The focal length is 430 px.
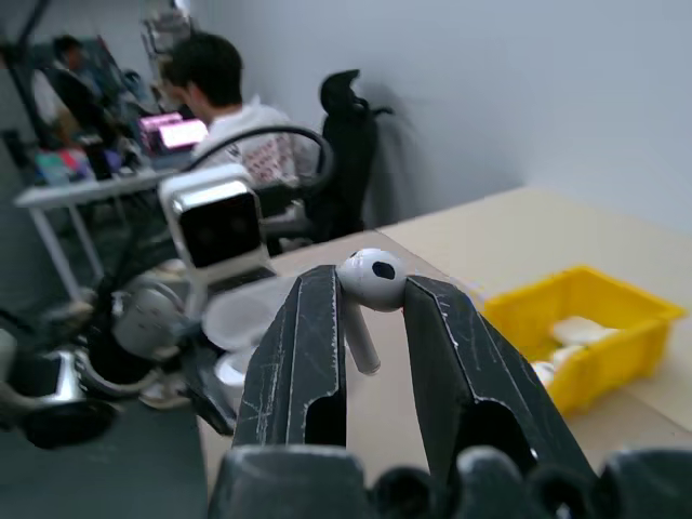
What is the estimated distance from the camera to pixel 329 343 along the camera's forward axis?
0.218ft

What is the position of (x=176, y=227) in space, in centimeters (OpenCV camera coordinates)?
(-8.1, -1.6, 21.0)

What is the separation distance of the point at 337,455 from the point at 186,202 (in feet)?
0.587

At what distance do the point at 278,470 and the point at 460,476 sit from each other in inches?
0.84

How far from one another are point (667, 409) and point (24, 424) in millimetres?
520

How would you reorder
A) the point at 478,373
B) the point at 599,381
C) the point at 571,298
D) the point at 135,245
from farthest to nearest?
the point at 571,298 > the point at 599,381 > the point at 135,245 > the point at 478,373

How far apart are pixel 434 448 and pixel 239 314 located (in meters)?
0.108

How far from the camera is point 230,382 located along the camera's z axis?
16.3cm

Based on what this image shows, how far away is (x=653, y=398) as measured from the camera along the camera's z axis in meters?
0.371

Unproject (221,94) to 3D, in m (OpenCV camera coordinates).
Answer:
(-0.317, -0.438, 1.130)

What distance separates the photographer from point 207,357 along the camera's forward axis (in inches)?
7.53

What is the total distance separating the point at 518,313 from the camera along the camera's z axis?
433mm

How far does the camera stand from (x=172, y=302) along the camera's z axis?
0.295 metres

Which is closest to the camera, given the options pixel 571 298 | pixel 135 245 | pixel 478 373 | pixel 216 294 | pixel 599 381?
pixel 478 373

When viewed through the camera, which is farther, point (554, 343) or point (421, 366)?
point (554, 343)

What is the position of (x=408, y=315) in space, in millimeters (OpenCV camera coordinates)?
(15, 12, 94)

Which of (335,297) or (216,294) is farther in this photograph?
(216,294)

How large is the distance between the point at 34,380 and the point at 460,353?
37.1 centimetres

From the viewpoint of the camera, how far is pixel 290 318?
0.238 ft

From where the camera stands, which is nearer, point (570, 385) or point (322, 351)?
point (322, 351)

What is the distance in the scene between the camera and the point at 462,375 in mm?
63

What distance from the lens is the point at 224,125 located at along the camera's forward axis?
1.147 meters
